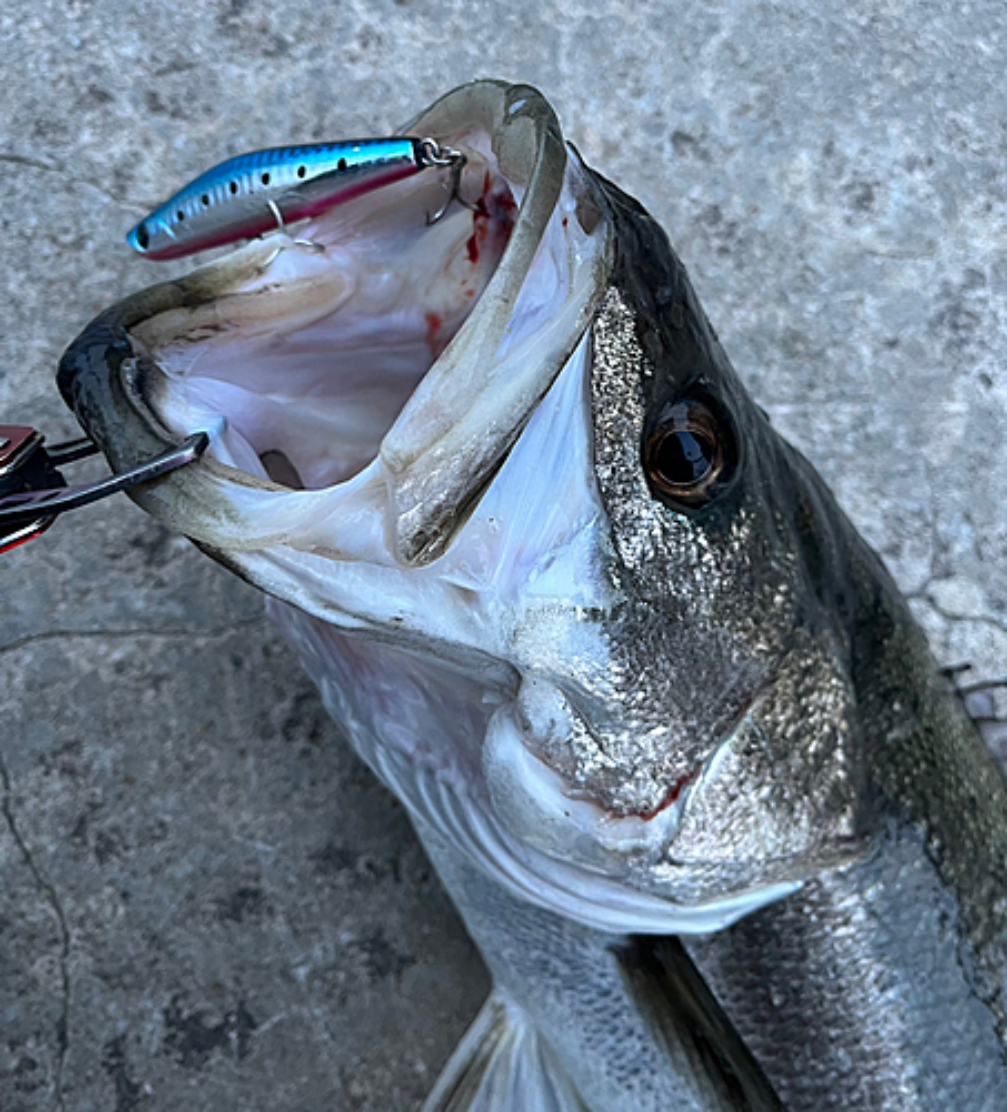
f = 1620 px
the fishing lure at column 283, row 190 depth (from camera): 388 millimetres.
the spot at pixel column 547, row 465 distance from lens: 367 millimetres.
estimated depth of the spot at pixel column 585, row 497: 368 millimetres.
the spot at pixel column 247, row 223 depth from viewpoint: 398 millimetres.
the fishing lure at column 283, row 190 distance from the spot at pixel column 585, row 497: 105 millimetres.
the spot at pixel column 699, row 661 distance from viewpoint: 390 millimetres.
